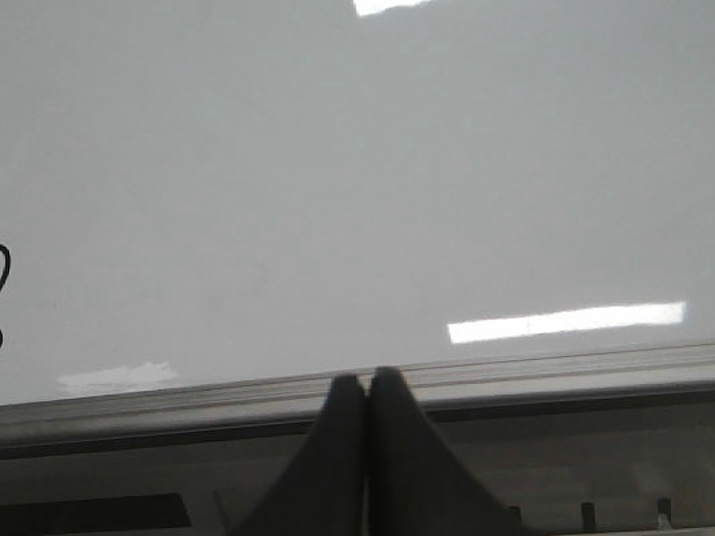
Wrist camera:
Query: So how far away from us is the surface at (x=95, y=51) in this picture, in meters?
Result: 0.360
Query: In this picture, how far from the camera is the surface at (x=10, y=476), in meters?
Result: 0.375
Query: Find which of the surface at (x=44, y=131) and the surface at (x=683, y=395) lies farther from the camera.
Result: surface at (x=44, y=131)
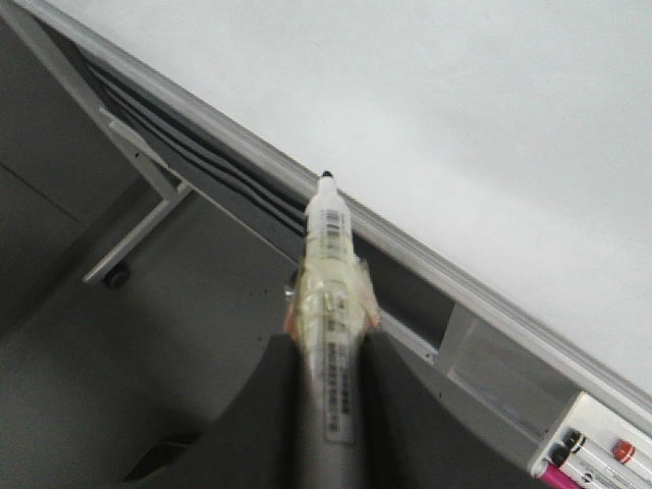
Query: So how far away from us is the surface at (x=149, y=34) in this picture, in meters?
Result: 0.367
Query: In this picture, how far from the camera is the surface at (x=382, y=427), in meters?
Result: 0.083
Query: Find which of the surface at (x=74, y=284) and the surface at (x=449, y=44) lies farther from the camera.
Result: surface at (x=74, y=284)
